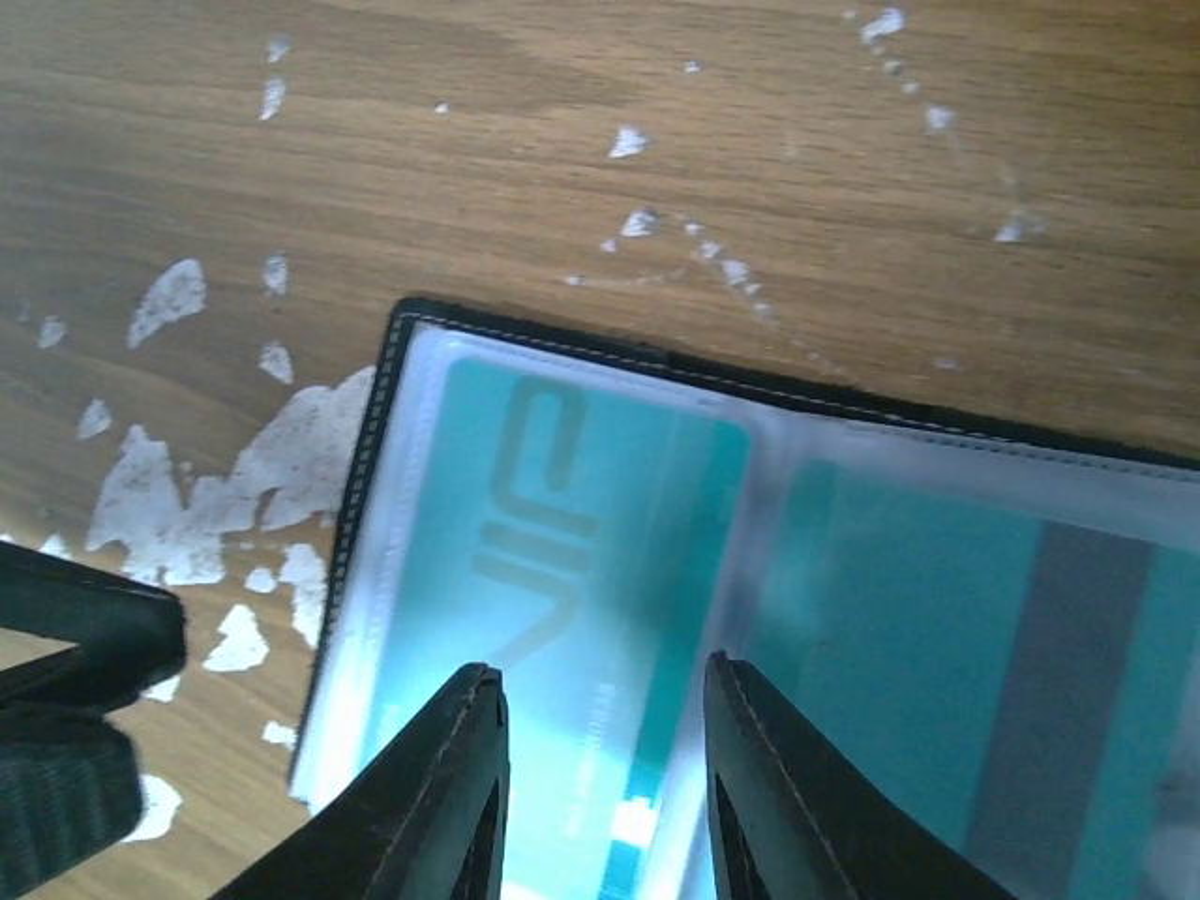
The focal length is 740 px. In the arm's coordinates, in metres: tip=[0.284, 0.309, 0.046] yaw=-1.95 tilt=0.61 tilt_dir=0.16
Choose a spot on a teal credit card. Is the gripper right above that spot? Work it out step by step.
Teal credit card: pixel (572, 524)
Where the gripper would land: (654, 667)
Error right in the image ≈ -0.013 m
Error up in the image ≈ 0.023 m
Image right, in the arm's axes = (cos(yaw), sin(yaw)) = (cos(-1.95), sin(-1.95)) = (-0.370, -0.929)
Image up, in the arm's axes = (-sin(yaw), cos(yaw)) = (0.929, -0.370)
Move = error right * image right + error up * image up = -0.013 * (-0.370, -0.929) + 0.023 * (0.929, -0.370) = (0.026, 0.004) m
Goal = tip + move = (0.284, 0.309) + (0.026, 0.004) = (0.310, 0.313) m
Length of the move = sqrt(0.026^2 + 0.004^2) = 0.026 m
Lined up (within 0.02 m)? 0.026 >= 0.02, so no
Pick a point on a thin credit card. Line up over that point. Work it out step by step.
Thin credit card: pixel (977, 614)
Where the gripper would land: (654, 667)
Error right in the image ≈ 0.047 m
Error up in the image ≈ 0.010 m
Image right, in the arm's axes = (cos(yaw), sin(yaw)) = (cos(-1.95), sin(-1.95)) = (-0.370, -0.929)
Image up, in the arm's axes = (-sin(yaw), cos(yaw)) = (0.929, -0.370)
Move = error right * image right + error up * image up = 0.047 * (-0.370, -0.929) + 0.010 * (0.929, -0.370) = (-0.008, -0.047) m
Goal = tip + move = (0.284, 0.309) + (-0.008, -0.047) = (0.276, 0.262) m
Length of the move = sqrt((-0.008)^2 + (-0.047)^2) = 0.048 m
Lined up to begin with (within 0.02 m)? 0.048 >= 0.02, so no
